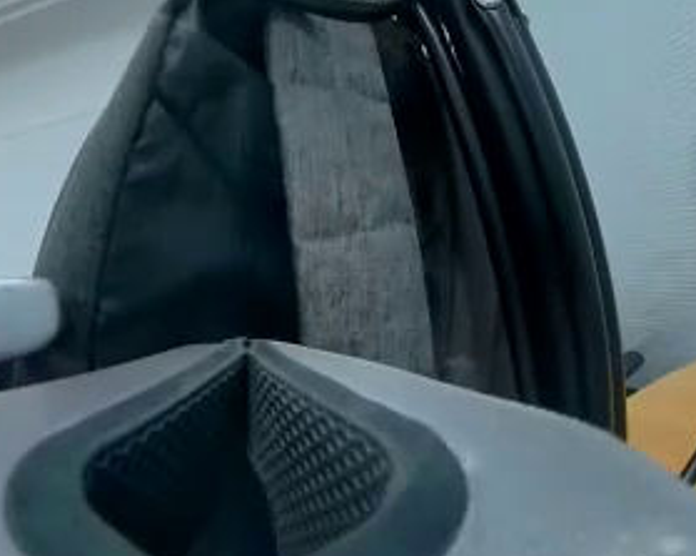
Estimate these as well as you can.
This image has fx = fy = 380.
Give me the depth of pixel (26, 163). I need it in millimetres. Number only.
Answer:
1325
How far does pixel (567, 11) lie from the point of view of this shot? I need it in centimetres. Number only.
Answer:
113.6
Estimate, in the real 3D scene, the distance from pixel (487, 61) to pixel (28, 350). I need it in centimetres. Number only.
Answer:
20.4
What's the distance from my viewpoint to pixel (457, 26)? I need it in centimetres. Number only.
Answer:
14.7
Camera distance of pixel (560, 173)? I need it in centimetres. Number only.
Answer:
14.7
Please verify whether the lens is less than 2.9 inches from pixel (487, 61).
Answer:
nope
